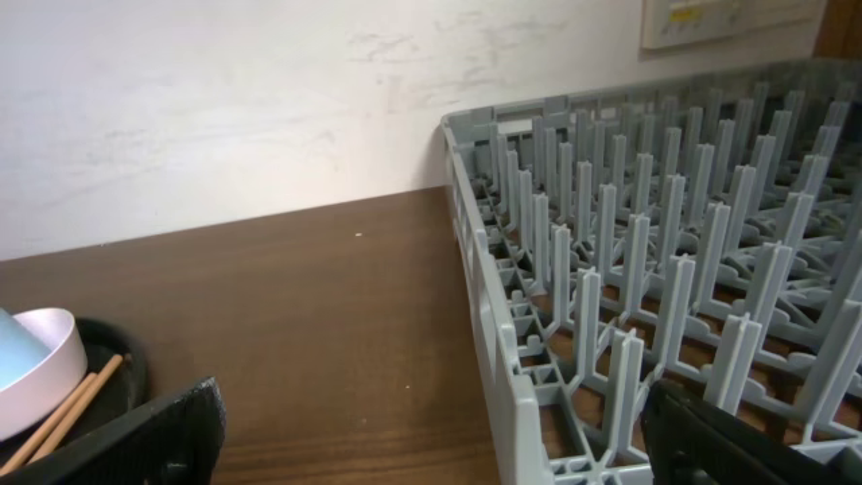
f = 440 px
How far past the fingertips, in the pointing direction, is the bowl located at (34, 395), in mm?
It's 167 mm.
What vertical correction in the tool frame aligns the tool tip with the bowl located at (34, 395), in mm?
Move 163 mm down.
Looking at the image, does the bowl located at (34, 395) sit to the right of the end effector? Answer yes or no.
No.
